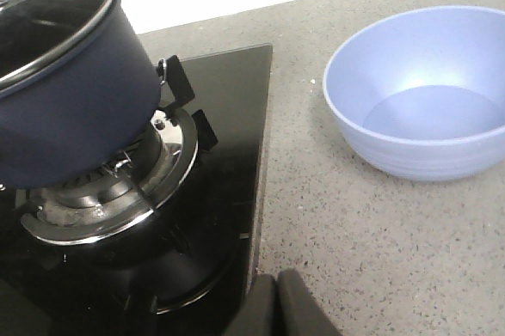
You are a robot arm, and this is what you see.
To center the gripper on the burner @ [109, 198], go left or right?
Left
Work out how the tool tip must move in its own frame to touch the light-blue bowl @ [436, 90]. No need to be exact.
Right by 14cm, up by 2cm and forward by 26cm
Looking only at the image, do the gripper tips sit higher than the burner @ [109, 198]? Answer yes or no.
No
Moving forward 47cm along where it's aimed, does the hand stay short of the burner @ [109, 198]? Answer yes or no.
No
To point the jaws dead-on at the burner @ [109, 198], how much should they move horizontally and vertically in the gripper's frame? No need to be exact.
Left by 14cm and down by 6cm
